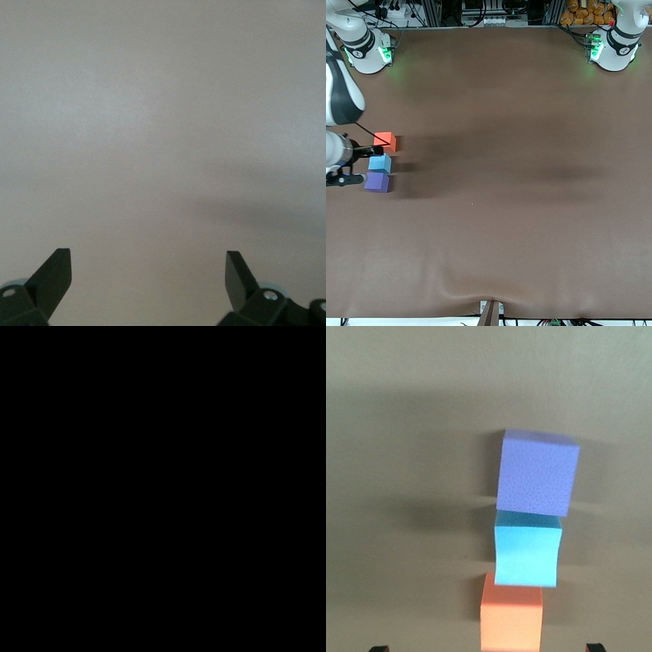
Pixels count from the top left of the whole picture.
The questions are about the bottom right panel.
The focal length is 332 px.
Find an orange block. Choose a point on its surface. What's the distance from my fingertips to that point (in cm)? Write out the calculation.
Where the fingertips would meet: at (488, 649), depth ≈ 16.4 cm
Orange block: at (512, 613), depth ≈ 33.3 cm
Forward = object depth − fingertip depth = 33.3 − 16.4 = 16.9 cm
Right of the fingertips ≈ 1.2 cm
Down from the fingertips ≈ 2.4 cm
Distance = √(forward² + right² + down²) = √(16.9² + 1.2² + 2.4²) = 17.1 cm
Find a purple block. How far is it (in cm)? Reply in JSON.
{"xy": [537, 472], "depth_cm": 26.4}
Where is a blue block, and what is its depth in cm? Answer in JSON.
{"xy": [527, 549], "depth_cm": 28.7}
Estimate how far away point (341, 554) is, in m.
0.376
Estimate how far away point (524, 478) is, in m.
0.266
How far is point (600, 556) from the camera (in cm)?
36.6
